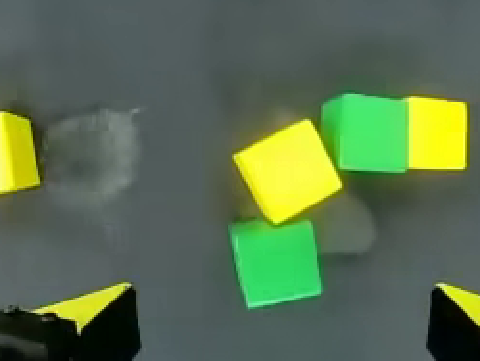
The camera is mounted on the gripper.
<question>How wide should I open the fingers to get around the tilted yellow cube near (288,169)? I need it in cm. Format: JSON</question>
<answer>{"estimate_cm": 3.2}</answer>
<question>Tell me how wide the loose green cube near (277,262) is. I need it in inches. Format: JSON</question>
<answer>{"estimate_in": 1.2}</answer>
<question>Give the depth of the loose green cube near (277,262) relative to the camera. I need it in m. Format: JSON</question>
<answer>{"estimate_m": 0.145}</answer>
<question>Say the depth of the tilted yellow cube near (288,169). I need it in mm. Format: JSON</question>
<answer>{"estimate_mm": 147}</answer>
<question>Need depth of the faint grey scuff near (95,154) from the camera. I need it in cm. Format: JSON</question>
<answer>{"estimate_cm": 15.9}</answer>
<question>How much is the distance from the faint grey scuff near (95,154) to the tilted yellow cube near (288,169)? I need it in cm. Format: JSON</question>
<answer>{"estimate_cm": 8.5}</answer>
